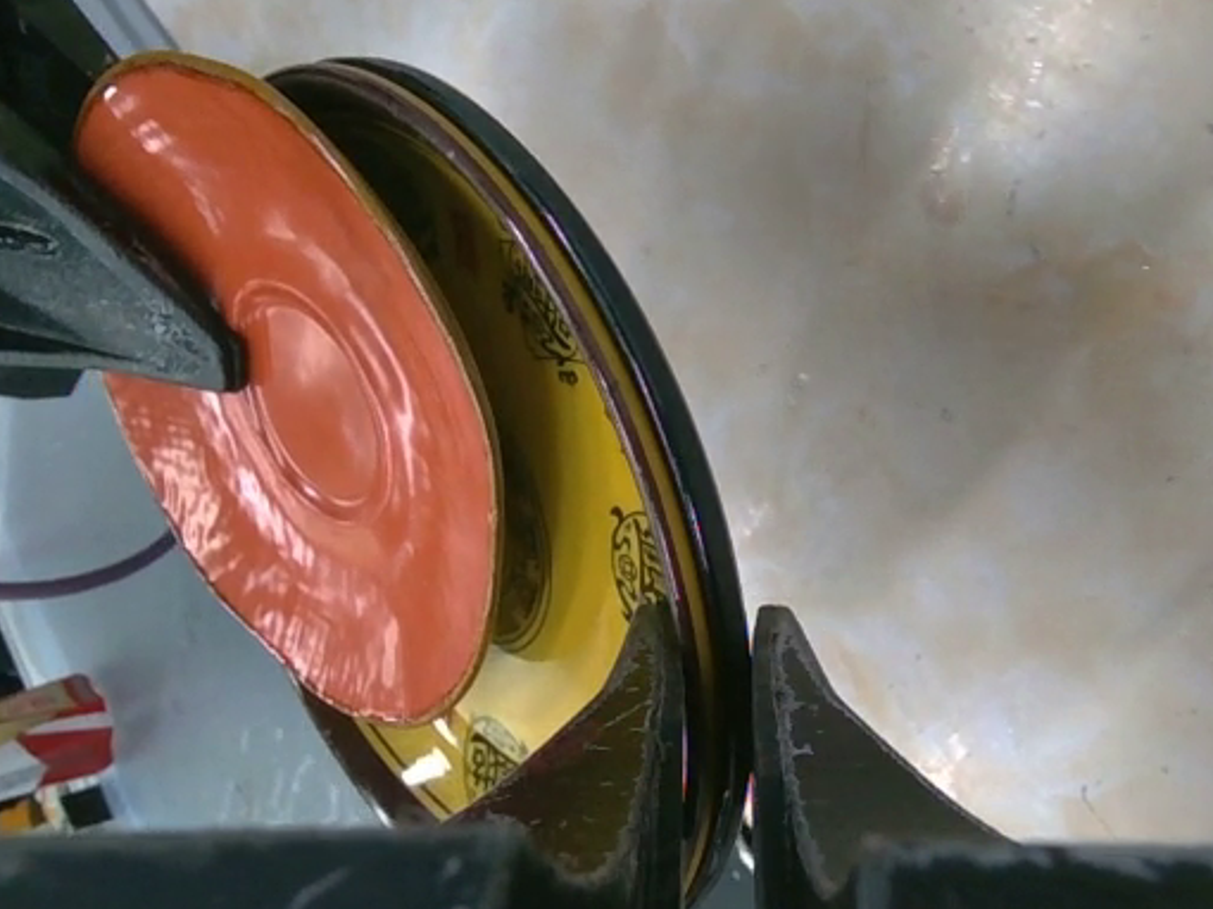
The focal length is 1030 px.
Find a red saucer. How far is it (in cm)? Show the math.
Position in the image: (319, 472)
Edges: (119, 68), (459, 692)
Span in the image = sqrt((459 - 119)^2 + (692 - 68)^2) = 711 px
Physical span ≈ 11.4 cm
Depth = focal length * physical span / span in the image = 1030 * 11.4 / 711 = 16.5 cm
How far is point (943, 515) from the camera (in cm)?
23.1
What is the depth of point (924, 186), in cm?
22.0
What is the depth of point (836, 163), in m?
0.234
